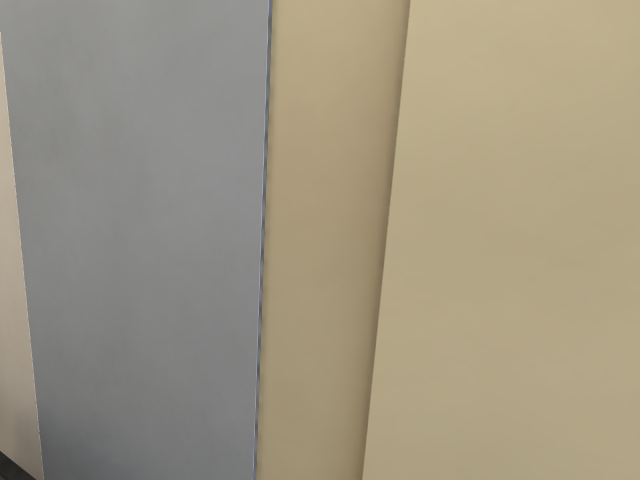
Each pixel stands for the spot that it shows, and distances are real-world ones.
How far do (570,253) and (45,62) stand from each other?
1.895ft

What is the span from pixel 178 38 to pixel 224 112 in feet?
0.289

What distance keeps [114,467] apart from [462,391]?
49.6 cm

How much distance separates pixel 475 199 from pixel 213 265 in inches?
9.68

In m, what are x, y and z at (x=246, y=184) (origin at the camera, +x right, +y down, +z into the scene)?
(-0.067, -0.050, 0.318)

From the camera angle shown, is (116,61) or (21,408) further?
(21,408)

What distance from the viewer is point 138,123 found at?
14.54 inches

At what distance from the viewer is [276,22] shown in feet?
0.941

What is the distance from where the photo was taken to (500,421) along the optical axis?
0.245m

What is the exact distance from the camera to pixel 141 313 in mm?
412

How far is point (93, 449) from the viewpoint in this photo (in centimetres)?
50.4

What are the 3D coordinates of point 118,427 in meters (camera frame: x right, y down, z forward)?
(-0.269, 0.250, 0.467)

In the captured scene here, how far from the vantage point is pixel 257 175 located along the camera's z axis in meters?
0.311

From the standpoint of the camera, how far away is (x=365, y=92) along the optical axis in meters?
0.262

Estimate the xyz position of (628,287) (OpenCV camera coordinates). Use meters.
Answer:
(0.179, 0.028, 0.203)

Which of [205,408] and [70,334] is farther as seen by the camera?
[70,334]

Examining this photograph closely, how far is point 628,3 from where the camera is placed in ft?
0.611

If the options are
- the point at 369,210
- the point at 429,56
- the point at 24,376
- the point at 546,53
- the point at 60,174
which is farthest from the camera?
the point at 24,376

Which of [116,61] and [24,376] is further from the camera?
[24,376]

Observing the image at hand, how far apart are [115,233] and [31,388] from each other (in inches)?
14.42

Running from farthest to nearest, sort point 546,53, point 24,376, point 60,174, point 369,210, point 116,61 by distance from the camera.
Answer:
point 24,376 > point 60,174 > point 116,61 > point 369,210 > point 546,53

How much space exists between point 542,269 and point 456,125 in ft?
0.352

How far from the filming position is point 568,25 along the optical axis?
0.652ft
